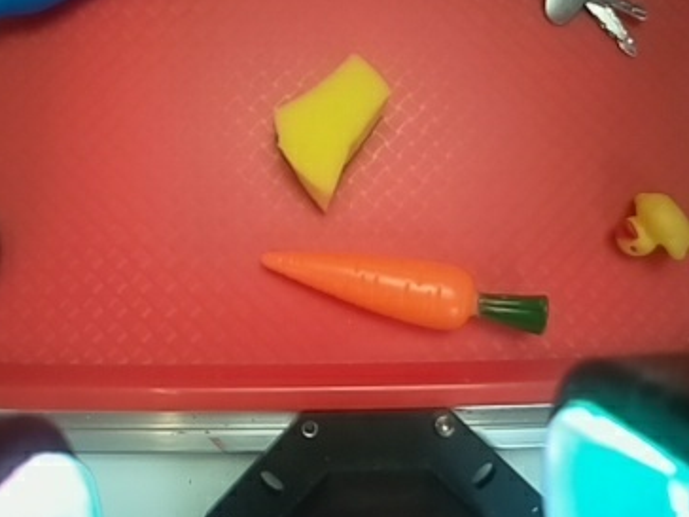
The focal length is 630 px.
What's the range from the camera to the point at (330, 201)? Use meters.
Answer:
0.297 m
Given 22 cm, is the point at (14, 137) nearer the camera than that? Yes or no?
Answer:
no
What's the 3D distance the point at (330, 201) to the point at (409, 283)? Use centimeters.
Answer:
5.5 cm
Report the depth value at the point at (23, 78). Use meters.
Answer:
0.291 m
